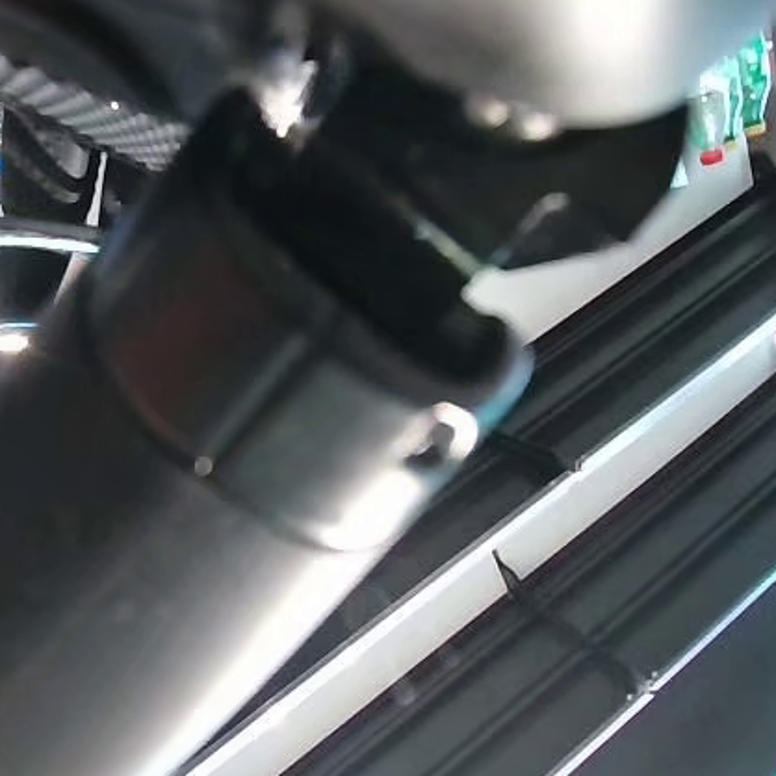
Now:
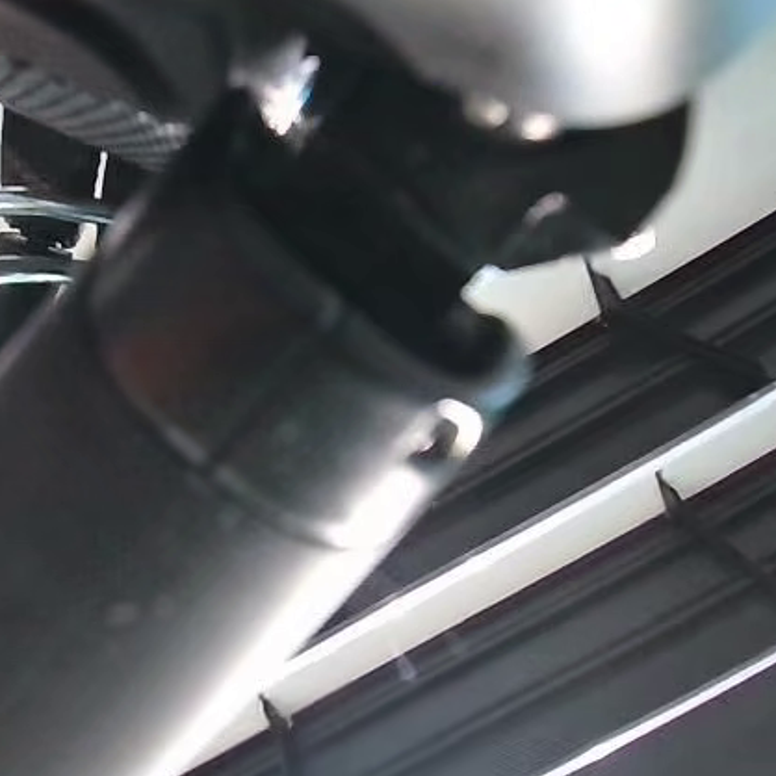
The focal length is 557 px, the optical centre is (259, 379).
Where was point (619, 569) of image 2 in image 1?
[473, 654]
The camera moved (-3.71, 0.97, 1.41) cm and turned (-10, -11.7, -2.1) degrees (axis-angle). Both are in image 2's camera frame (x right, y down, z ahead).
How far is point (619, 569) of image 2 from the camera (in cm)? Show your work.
Same point in image 1: (473, 654)
Lens distortion: small
Corrected for the turn = (473, 654) rotated by (10, 11.7, 2.1) degrees = (586, 572)
Disparity in x = 586 - 619 = -33 px
Pixels from centre = 586 - 259 = 327 px
Depth = (focal length * move right - pixels from centre * move ahead) / disparity = (557 * (-3.71) - 327 * 1.41) / (-33) = (-2066.47 - 461.07) / (-33) = -2527.54 / (-33) = 76.6 cm
